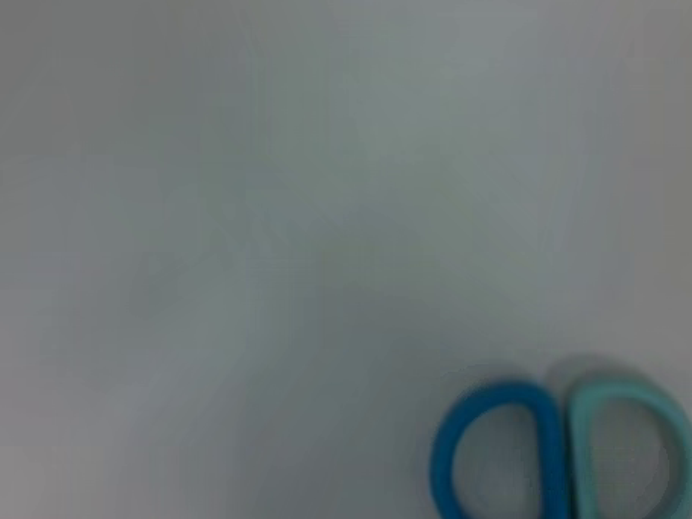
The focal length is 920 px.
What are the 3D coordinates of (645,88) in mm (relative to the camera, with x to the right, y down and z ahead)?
(62, -35, 189)

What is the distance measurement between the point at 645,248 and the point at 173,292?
0.097 m

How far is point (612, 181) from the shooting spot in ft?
0.619

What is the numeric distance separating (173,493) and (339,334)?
4.6 centimetres

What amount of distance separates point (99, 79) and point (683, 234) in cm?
12.4

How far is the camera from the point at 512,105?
0.189 m

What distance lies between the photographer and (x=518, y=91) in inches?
7.45

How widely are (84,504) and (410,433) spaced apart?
0.066m

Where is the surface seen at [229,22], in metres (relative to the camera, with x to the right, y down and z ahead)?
(-0.024, -0.049, 0.190)

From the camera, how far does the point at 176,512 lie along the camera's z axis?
0.611ft

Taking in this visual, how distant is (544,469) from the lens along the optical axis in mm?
182

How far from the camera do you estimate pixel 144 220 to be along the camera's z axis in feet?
0.619

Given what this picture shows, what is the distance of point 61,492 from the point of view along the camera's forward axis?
0.186m

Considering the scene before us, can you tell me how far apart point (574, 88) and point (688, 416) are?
0.231 ft

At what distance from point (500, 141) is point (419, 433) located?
6.2 centimetres

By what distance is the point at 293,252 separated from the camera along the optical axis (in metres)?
0.188

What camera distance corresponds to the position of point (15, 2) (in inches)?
7.47

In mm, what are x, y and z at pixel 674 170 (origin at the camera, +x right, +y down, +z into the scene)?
(67, -18, 189)
